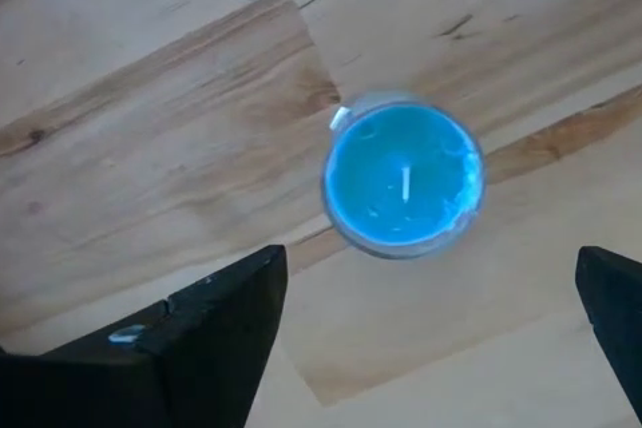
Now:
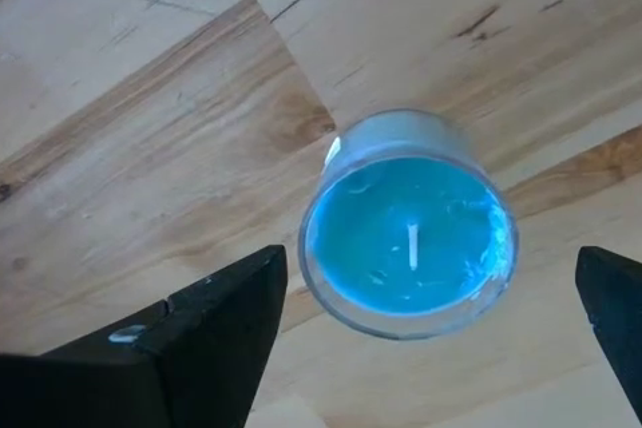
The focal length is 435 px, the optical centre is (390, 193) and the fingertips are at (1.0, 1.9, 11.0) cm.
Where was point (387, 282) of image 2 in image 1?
[382, 216]
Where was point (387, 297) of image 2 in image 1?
[382, 228]
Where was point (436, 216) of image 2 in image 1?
[425, 160]
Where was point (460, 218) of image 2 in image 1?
[442, 163]
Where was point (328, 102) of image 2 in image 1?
[336, 78]
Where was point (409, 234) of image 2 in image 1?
[403, 175]
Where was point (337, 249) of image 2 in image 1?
[347, 184]
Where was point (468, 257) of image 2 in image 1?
[446, 196]
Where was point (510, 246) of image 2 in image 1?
[479, 187]
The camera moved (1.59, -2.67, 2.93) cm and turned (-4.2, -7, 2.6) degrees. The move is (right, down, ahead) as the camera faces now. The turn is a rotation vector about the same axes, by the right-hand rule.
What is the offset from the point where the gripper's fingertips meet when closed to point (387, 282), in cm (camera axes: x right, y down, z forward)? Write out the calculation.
Match in image 1: (382, 216)
Lens distortion: small
Without the rotation = (382, 216) rotated by (4.2, 7, -2.6) degrees = (436, 183)
Parallax in y = 183 - 282 = -99 px
Pixels from centre = 183 - 193 = -10 px
Depth = (focal length * move down - pixels from centre * move ahead) / parallax = (435 * (-2.67) - (-10) * 2.93) / (-99) = (-1161.45 - (-29.3)) / (-99) = -1132.15 / (-99) = 11.4 cm
Right of the camera = (x - centre x) * depth / focal length = (387 - 390) * 11.4 / 435 = -0.1 cm
Down from the camera = (y - centre y) * depth / focal length = (282 - 193) * 11.4 / 435 = 2.3 cm
From the fingertips = (right, down, depth) - fingertips = (-0.1, 2.3, 11.4) - (1.0, 1.9, 11.0) = (-1.1, 0.4, 0.4) cm
Between the fingers? yes
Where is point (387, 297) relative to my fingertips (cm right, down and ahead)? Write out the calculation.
Match in image 1: (382, 228)
Lens distortion: small
Without the rotation = (382, 228) rotated by (4.2, 7, -2.6) degrees = (436, 195)
Parallax in y = 195 - 297 = -102 px
Pixels from centre = 195 - 193 = 2 px
Depth = (focal length * move down - pixels from centre * move ahead) / parallax = (435 * (-2.67) - 2 * 2.93) / (-102) = (-1161.45 - 5.86) / (-102) = -1167.31 / (-102) = 11.4 cm
Right of the camera = (x - centre x) * depth / focal length = (387 - 390) * 11.4 / 435 = -0.1 cm
Down from the camera = (y - centre y) * depth / focal length = (297 - 193) * 11.4 / 435 = 2.7 cm
From the fingertips = (right, down, depth) - fingertips = (-0.1, 2.7, 11.4) - (1.0, 1.9, 11.0) = (-1.1, 0.8, 0.4) cm
Between the fingers? yes
